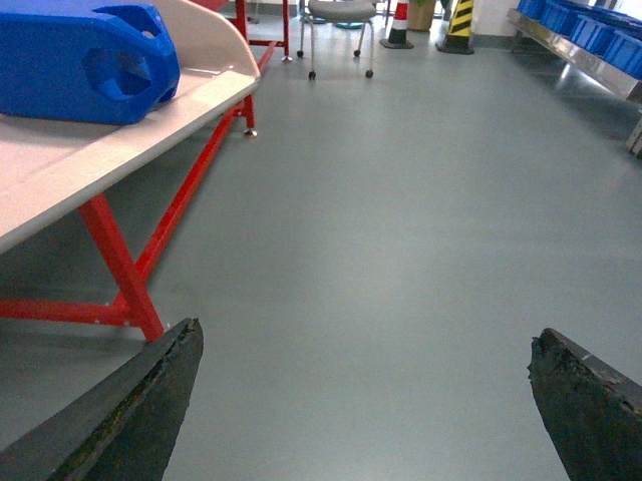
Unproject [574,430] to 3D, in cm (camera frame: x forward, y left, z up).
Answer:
(8.1, -5.0, -3.7)

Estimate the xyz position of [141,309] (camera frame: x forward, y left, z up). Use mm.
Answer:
(1046, 482, -156)

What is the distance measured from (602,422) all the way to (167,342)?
87mm

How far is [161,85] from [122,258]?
0.82 metres

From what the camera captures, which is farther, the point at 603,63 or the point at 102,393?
the point at 603,63

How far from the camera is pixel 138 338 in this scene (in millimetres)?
1196

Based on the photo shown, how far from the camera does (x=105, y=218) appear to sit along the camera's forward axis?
2.820 ft

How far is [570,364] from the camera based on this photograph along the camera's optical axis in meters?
0.08

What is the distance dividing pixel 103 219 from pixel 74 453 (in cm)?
91.2

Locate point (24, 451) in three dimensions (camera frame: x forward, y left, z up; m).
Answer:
(0.061, 0.046, -0.031)

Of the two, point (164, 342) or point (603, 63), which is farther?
point (603, 63)

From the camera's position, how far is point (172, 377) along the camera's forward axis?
0.08m

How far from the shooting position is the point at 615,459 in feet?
0.23

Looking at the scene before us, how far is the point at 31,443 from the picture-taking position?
0.06 metres

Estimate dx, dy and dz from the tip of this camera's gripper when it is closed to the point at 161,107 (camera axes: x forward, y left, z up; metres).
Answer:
(0.119, 0.100, 0.101)

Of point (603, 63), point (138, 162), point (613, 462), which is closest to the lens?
point (613, 462)

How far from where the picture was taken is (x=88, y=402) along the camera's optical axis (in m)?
0.07

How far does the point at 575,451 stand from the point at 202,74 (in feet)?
0.86

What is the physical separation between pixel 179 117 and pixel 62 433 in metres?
0.18

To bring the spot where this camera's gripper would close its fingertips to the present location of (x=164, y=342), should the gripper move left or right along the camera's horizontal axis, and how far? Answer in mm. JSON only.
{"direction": "left", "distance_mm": 44}

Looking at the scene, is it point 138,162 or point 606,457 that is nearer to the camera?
point 606,457

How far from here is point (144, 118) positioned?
0.21 meters

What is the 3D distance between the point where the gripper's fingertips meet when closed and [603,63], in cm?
288.2

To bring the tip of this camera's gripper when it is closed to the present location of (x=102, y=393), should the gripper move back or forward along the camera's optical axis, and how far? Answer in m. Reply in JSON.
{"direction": "back", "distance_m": 0.029}

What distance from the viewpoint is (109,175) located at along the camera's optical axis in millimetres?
189

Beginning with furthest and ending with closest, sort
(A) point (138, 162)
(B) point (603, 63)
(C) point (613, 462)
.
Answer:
(B) point (603, 63), (A) point (138, 162), (C) point (613, 462)
